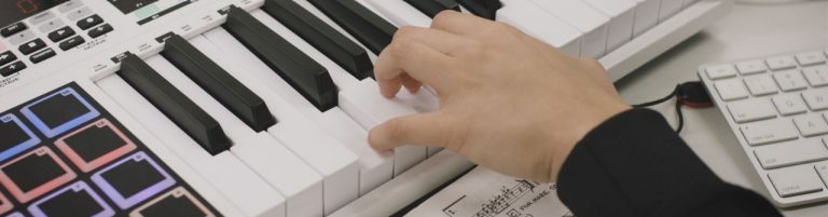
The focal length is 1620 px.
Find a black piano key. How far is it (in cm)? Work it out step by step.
Location: (284, 58)
Edge pixels: (228, 12), (337, 103)
Apparent size = √((337 − 228)² + (103 − 12)²) = 142 px
True size ≈ 7.9 cm
Distance from the camera = focal length × true size / apparent size = 1620 × 7.9 / 142 = 90.1 cm
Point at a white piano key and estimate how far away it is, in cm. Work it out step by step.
Location: (326, 119)
Edge pixels: (211, 30), (390, 177)
Apparent size = √((390 − 211)² + (177 − 30)²) = 232 px
True size ≈ 12.4 cm
Distance from the camera = focal length × true size / apparent size = 1620 × 12.4 / 232 = 86.6 cm
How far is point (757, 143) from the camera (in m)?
0.928
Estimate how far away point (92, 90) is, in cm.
87.3
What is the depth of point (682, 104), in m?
0.977
